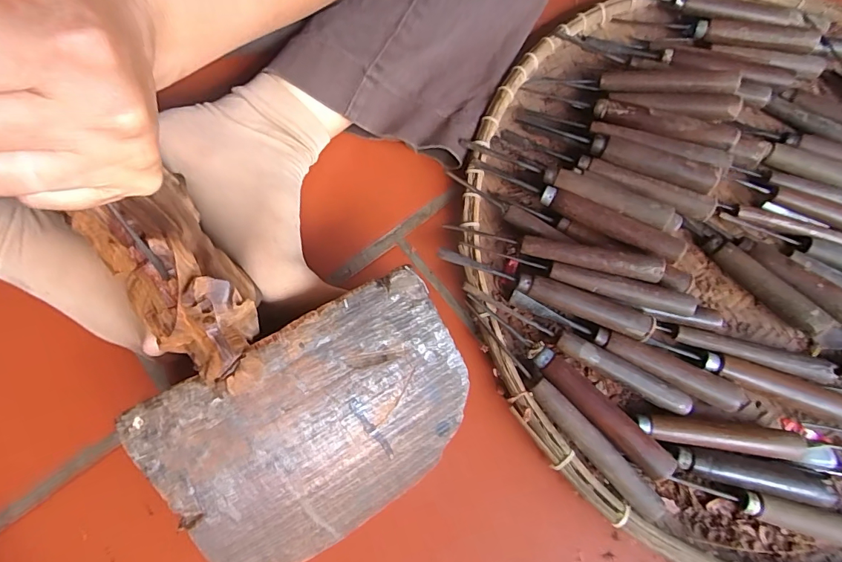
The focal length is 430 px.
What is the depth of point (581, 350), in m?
0.326
